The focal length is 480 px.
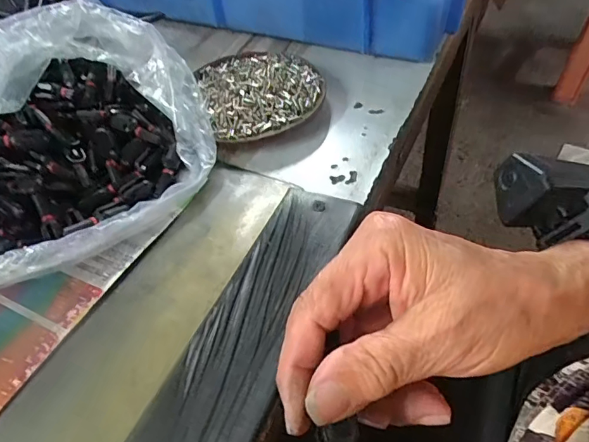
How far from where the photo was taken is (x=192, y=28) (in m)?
0.470

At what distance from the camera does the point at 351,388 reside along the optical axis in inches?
6.31

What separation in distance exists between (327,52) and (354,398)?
33.5 centimetres

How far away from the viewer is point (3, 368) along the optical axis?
0.244 m

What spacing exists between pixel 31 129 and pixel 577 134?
141.2cm

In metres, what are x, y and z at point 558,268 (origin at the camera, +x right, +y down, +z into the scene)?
(0.106, 0.019, 0.192)

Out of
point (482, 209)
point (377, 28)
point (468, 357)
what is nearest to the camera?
point (468, 357)

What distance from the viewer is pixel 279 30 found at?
0.433 m

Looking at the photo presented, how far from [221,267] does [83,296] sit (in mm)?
78

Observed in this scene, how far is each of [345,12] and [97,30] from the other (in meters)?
0.190

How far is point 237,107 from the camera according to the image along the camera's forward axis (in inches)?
13.83

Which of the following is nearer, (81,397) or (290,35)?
(81,397)

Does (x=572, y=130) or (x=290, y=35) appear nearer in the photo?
(x=290, y=35)

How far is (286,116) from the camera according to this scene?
1.145 feet

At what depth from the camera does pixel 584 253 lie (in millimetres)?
206

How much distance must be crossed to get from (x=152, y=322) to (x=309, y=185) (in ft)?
0.429

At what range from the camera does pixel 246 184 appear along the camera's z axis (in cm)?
32.2

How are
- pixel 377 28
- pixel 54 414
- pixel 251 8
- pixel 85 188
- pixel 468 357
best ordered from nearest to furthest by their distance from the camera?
pixel 468 357 → pixel 54 414 → pixel 85 188 → pixel 377 28 → pixel 251 8

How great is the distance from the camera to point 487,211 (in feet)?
3.763

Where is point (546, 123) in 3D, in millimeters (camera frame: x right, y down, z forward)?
(710, -275, 1344)

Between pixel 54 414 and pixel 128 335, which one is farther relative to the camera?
pixel 128 335

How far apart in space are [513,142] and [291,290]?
1269 mm

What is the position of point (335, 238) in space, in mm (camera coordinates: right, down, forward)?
(23, 10, 270)
